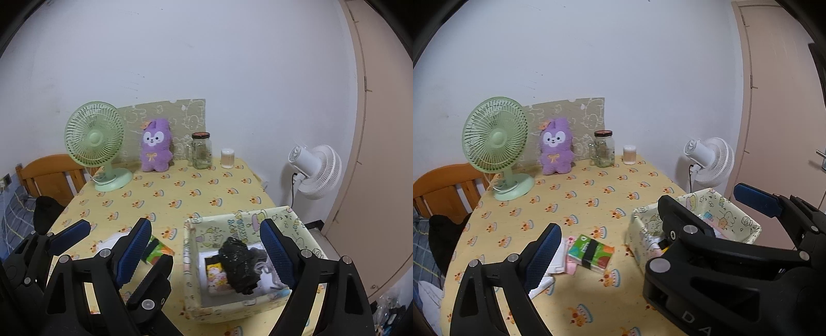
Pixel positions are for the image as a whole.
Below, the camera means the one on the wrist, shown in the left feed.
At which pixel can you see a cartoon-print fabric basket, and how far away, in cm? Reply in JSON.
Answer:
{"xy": [242, 219], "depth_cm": 26.0}

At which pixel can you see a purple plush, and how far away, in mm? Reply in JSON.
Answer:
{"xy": [156, 148], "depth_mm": 604}

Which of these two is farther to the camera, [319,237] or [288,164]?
[319,237]

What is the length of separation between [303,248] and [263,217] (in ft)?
0.30

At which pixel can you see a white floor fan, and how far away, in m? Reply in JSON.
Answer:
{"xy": [315, 170], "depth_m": 0.618}

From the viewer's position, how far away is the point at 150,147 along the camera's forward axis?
1.973 ft

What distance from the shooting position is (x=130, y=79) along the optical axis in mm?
544

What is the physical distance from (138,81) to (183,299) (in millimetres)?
757

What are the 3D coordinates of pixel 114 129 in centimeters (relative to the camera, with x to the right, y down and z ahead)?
(-29.2, -15.5, 43.4)

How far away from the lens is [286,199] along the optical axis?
0.94 meters

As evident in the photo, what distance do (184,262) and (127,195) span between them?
0.39 meters

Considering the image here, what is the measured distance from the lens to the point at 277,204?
37.39 inches

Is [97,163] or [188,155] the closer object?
[97,163]

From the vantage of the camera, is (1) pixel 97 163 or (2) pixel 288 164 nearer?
(1) pixel 97 163

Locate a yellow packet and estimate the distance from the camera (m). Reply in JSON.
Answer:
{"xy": [215, 277], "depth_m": 0.220}

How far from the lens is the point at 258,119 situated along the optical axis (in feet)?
2.27

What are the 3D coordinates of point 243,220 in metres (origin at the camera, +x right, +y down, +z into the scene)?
(0.066, 0.073, 0.262)

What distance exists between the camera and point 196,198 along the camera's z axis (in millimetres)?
470

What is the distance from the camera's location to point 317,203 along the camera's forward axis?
3.266 feet

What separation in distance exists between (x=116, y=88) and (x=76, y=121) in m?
0.31

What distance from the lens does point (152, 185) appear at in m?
0.54
